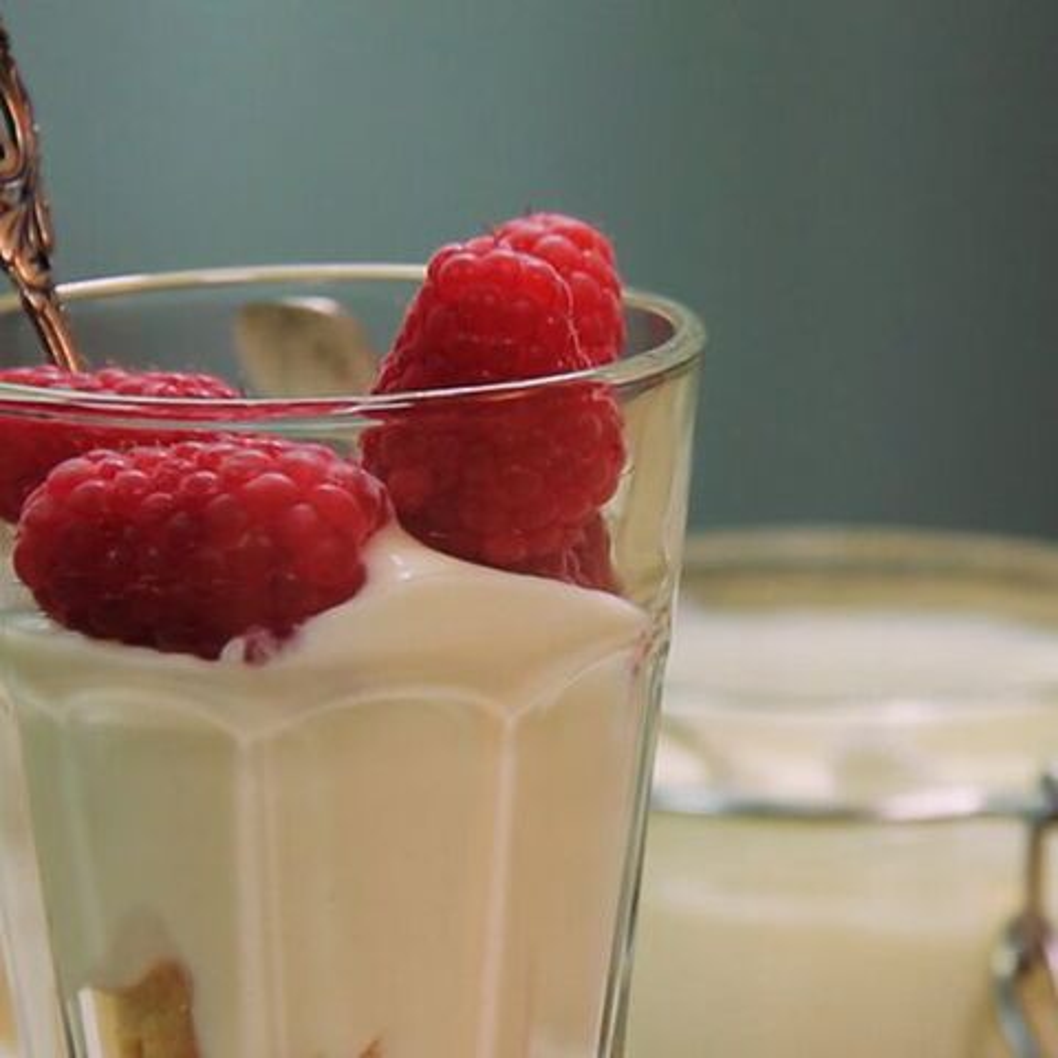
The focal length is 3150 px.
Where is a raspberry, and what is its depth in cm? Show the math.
Position in the image: (199, 541)
Edges: (14, 558), (384, 519)
Size in the image = √((384 - 14)² + (558 - 519)²) = 372 px
True size ≈ 2.8 cm
Distance = focal length · true size / size in the image = 3150 · 2.8 / 372 = 23.7 cm
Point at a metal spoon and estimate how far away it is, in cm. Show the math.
Position in the image: (305, 349)
Edges: (236, 333), (378, 364)
Size in the image = √((378 - 236)² + (364 - 333)²) = 145 px
True size ≈ 1.3 cm
Distance = focal length · true size / size in the image = 3150 · 1.3 / 145 = 28.2 cm
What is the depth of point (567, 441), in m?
0.239
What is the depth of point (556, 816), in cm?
25.0
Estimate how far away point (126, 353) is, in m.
0.280
